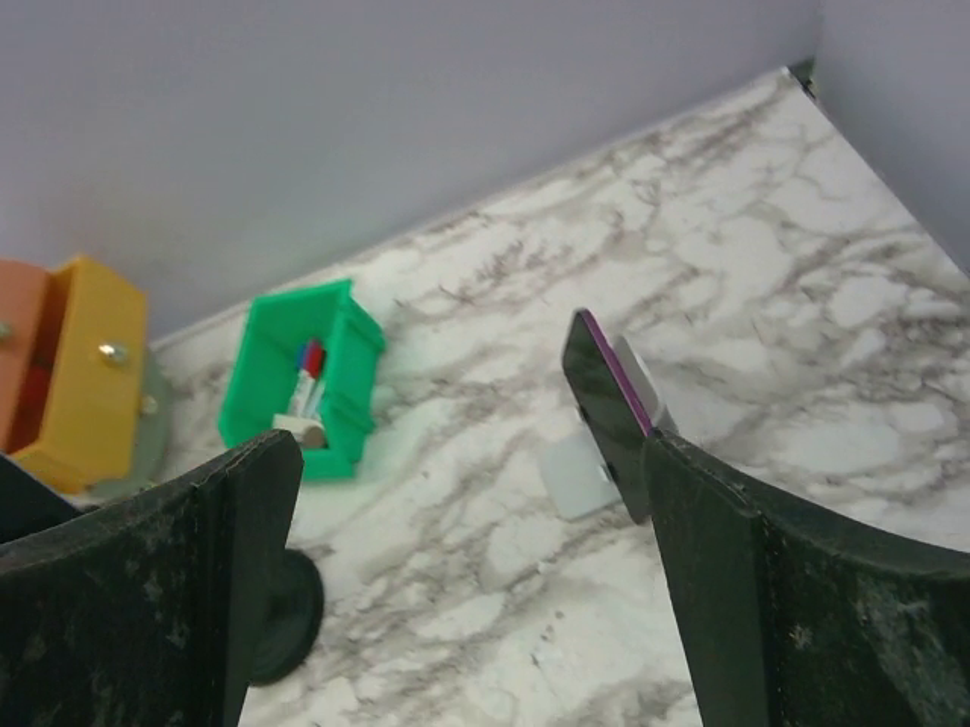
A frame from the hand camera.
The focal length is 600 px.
How far is it from the fingertips to the purple-edged phone at (611,409)? Spell it out.
Answer:
Twenty-seven centimetres
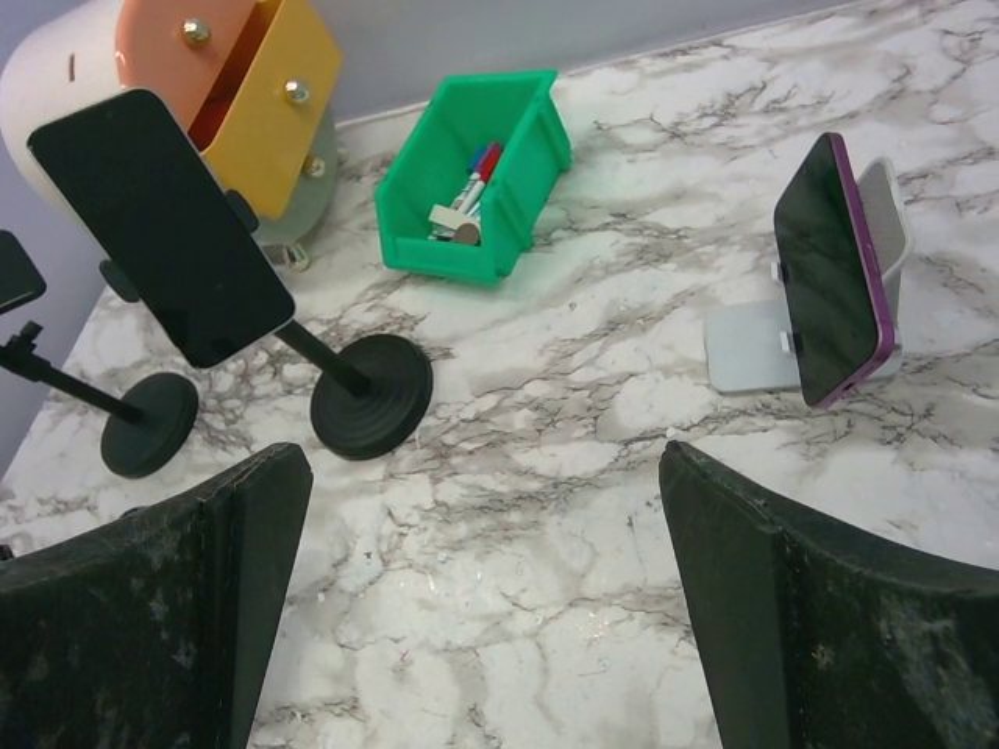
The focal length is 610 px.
How far is it from the fingertips to the purple-edged phone at (837,303)? Spell it out.
Answer:
Twenty-four centimetres
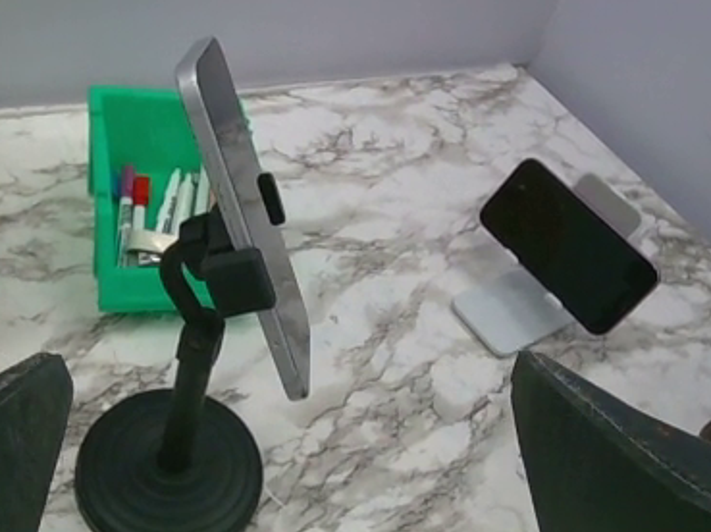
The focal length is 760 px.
How far is it from the fingertips to the black phone stand at (170,463)? Spell it out.
Answer:
Thirty-two centimetres
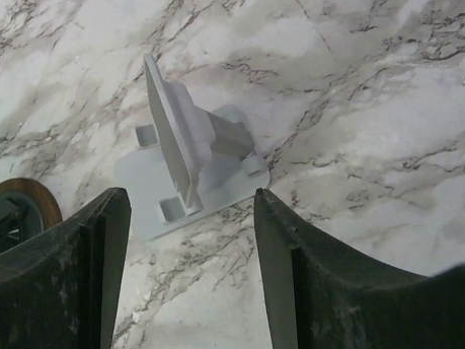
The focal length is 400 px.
How far is it from the fingertips to the round-based stand at (41,215)? Spell it out.
Answer:
Twenty-two centimetres
